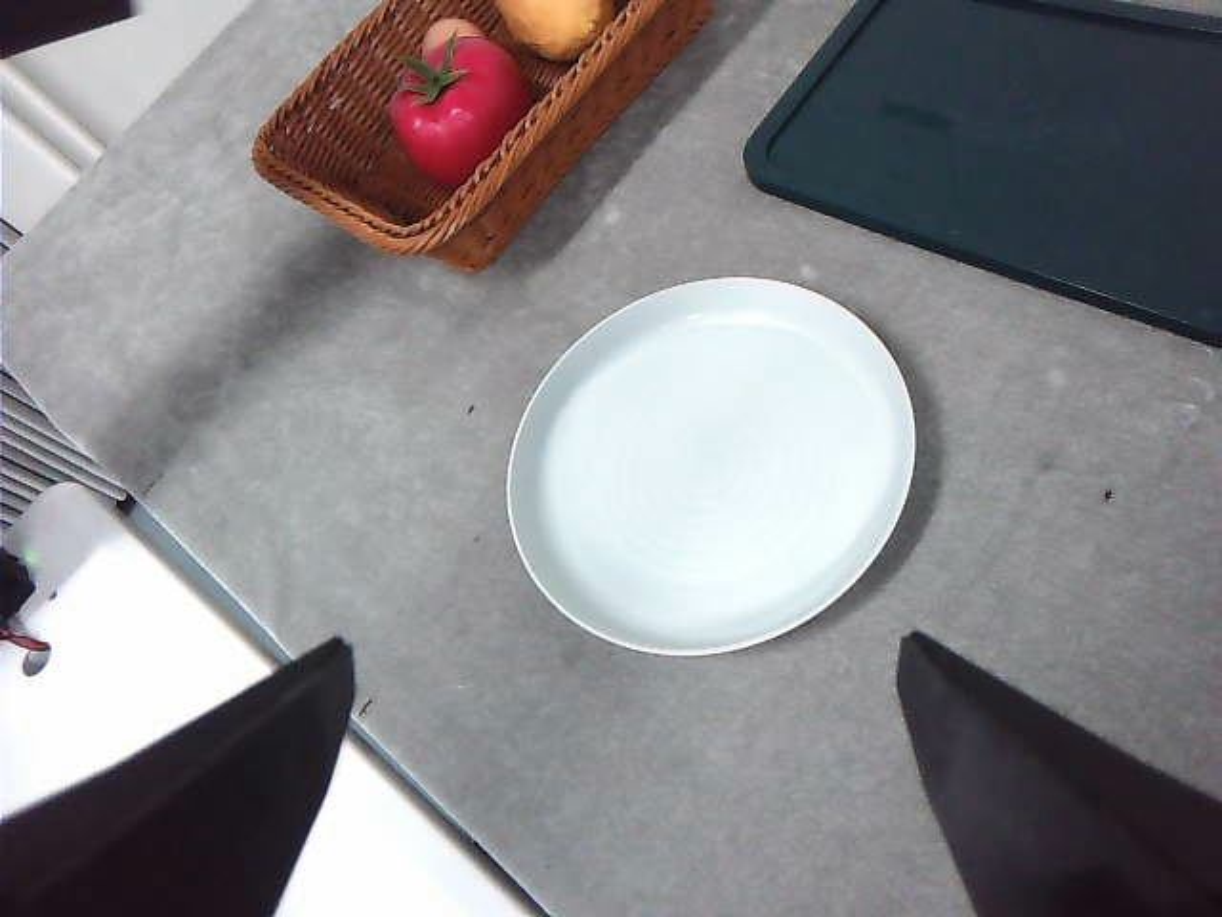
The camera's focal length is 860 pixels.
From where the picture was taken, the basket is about 56 cm away.
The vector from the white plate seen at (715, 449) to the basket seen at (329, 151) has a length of 34 cm.
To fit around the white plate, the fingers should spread 18 cm.
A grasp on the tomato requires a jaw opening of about 8 cm.
